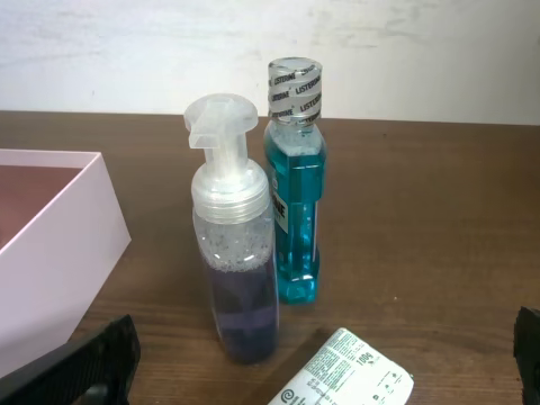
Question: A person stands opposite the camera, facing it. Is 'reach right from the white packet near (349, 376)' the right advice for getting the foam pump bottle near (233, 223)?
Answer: Yes

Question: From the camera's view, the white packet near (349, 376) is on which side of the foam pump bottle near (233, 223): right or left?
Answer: Right

